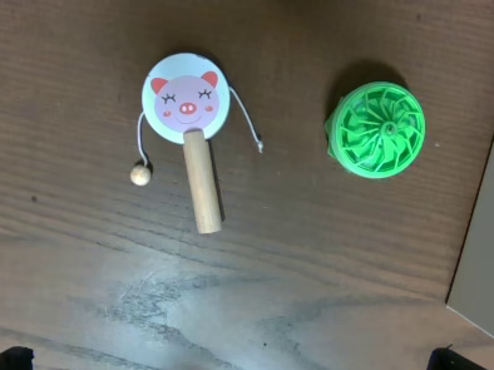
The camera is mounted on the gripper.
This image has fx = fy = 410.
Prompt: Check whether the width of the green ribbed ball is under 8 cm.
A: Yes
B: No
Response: A

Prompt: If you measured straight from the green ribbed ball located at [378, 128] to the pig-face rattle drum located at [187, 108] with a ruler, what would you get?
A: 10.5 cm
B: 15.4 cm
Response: A

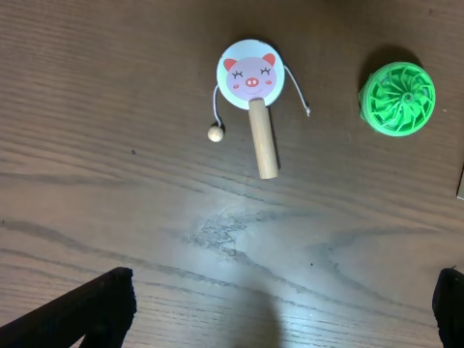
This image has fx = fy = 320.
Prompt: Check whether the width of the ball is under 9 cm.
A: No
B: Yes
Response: B

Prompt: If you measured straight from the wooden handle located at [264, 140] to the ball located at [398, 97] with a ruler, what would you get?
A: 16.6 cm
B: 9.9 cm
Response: B

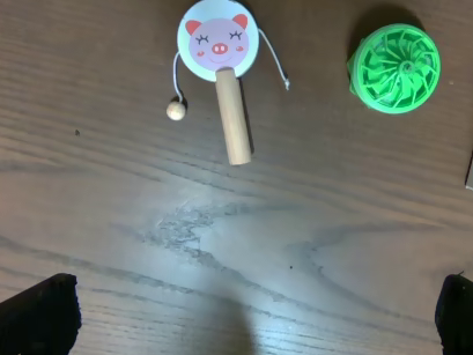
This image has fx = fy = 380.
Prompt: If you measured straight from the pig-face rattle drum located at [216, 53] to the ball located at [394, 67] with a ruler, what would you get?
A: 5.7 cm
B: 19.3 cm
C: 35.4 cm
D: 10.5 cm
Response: D

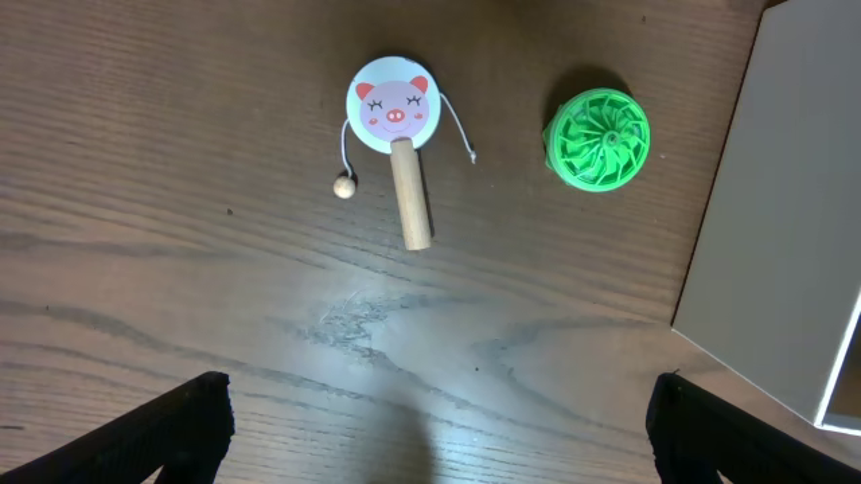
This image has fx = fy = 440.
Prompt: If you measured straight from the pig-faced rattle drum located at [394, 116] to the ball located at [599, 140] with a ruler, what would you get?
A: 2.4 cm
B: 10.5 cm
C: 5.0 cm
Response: B

